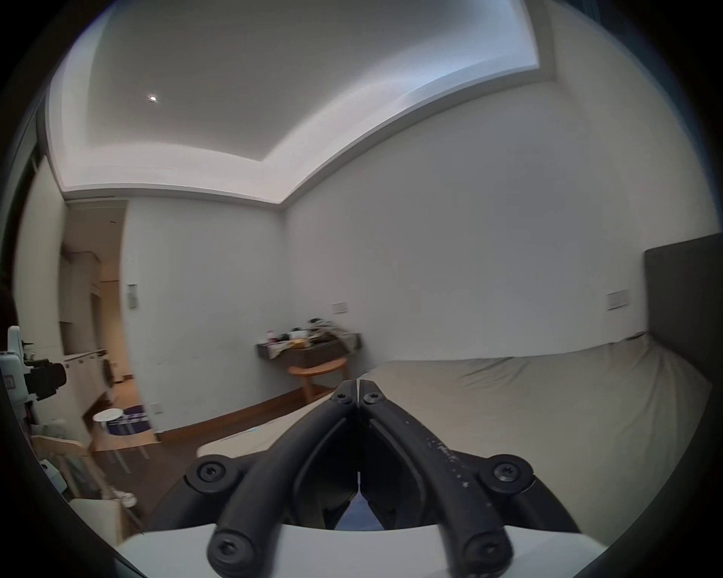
The distance between the lens and the surface at (498,306) is 1.15 m.
From the viewpoint of this photo, the surface at (379,247) is 1.69 m away.
Comparing how far the surface at (247,285) and the surface at (366,460) are from the camera, the nearer is the surface at (366,460).
The depth of the surface at (298,390) is 2.29 m.
The estimated distance from the surface at (247,285) to the surface at (379,247) is 1.46 m.
